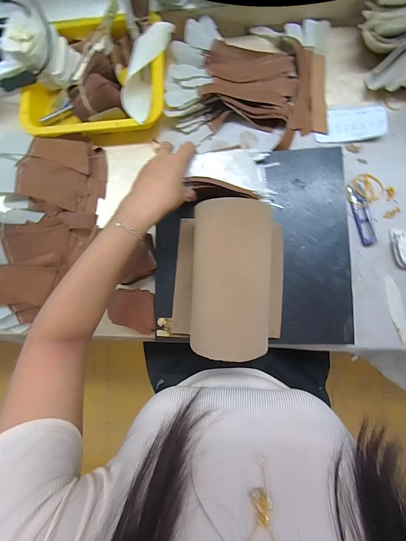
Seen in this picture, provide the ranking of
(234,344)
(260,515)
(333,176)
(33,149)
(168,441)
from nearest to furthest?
(260,515) → (168,441) → (234,344) → (333,176) → (33,149)

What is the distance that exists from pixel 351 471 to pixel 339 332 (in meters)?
0.218

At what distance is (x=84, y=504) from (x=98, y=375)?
1.131m

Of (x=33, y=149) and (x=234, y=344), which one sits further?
(x=33, y=149)

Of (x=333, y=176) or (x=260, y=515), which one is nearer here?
(x=260, y=515)

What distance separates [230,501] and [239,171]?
0.376 m

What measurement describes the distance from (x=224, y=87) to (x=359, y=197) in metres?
0.280

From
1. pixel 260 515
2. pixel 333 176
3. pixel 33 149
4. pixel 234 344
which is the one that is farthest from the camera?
pixel 33 149

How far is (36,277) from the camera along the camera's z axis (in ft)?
1.475

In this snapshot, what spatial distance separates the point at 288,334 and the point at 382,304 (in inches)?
6.20

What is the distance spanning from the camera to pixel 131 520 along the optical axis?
0.563ft

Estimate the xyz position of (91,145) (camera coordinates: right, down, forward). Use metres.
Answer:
(-0.199, -0.223, 0.464)

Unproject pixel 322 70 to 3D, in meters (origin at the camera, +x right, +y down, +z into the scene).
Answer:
(0.195, -0.327, 0.423)

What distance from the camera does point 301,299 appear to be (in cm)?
39.7

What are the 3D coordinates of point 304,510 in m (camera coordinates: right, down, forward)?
(0.070, 0.165, 0.179)

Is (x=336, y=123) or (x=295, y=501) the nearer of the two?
(x=295, y=501)

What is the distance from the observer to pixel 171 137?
0.457m

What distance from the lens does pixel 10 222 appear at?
436mm

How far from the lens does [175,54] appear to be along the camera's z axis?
446 mm

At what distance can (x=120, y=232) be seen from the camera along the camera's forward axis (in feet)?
1.007

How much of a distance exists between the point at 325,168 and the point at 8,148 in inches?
21.84

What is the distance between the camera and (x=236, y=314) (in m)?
0.302

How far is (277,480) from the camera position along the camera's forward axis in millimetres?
196
